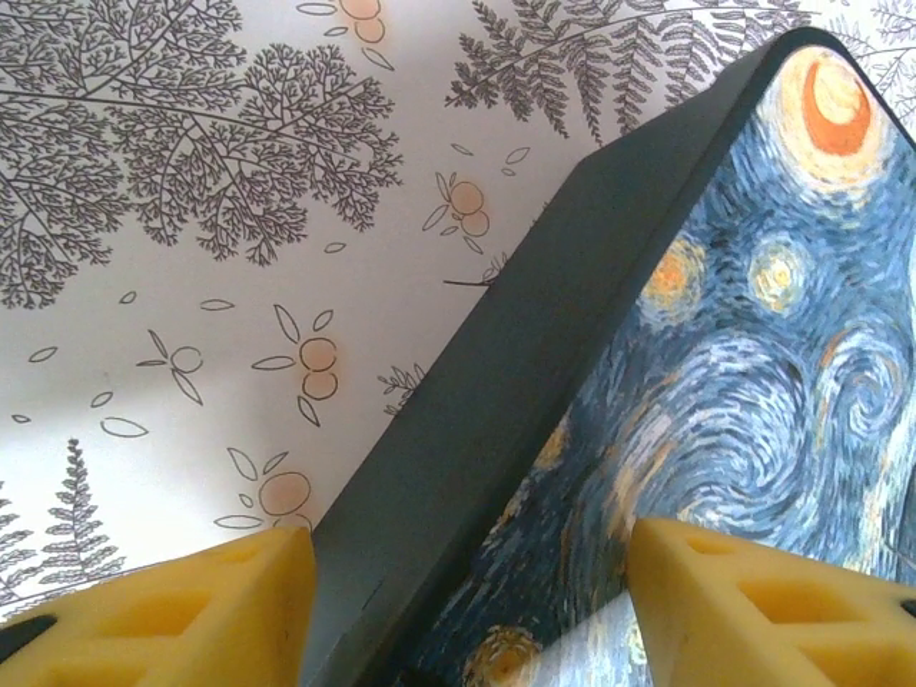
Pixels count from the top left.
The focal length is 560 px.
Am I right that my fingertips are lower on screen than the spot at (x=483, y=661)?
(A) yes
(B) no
B
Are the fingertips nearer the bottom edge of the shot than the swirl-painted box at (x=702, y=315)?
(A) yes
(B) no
A
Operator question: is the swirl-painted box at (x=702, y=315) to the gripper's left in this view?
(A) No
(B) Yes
A
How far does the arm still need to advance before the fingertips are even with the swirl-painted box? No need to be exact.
18 mm.
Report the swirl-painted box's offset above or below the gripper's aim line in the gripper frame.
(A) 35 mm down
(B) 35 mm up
B
